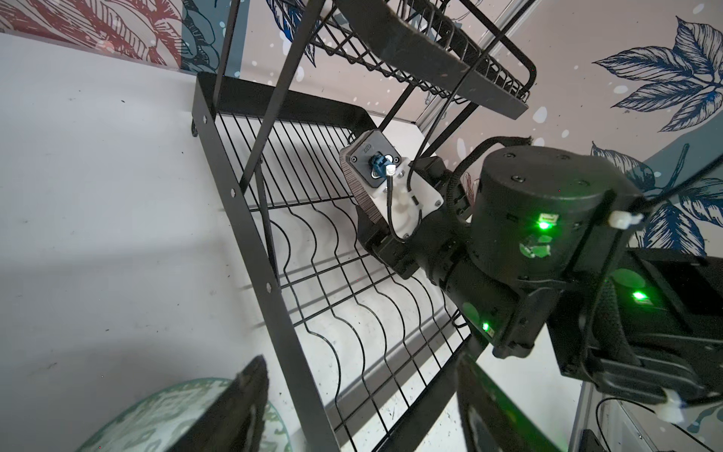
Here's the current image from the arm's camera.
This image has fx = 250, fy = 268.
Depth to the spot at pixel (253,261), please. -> About 23.1 cm.
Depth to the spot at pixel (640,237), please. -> About 50.9 cm.
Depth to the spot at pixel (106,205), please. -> About 23.3 cm.
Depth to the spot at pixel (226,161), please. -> About 24.6 cm.
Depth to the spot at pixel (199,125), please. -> About 28.8 cm.
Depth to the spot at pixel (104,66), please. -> About 30.6 cm.
